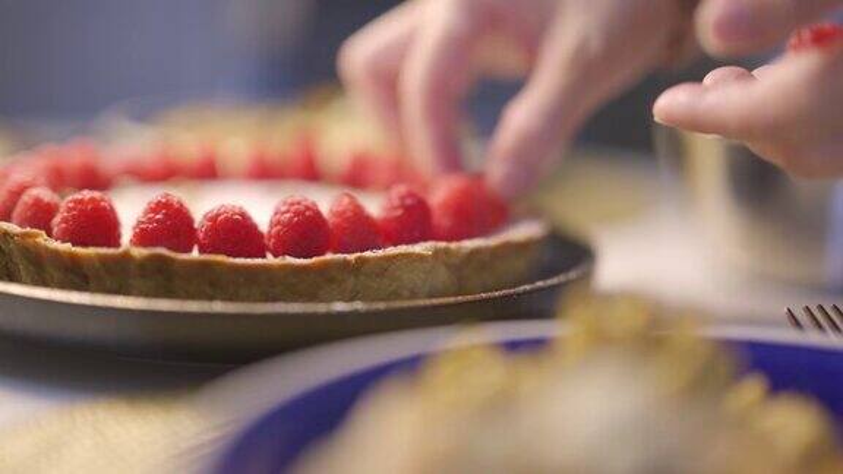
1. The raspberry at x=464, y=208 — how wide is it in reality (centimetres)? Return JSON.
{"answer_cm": 1.9}
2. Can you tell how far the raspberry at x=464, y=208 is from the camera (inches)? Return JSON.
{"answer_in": 21.7}
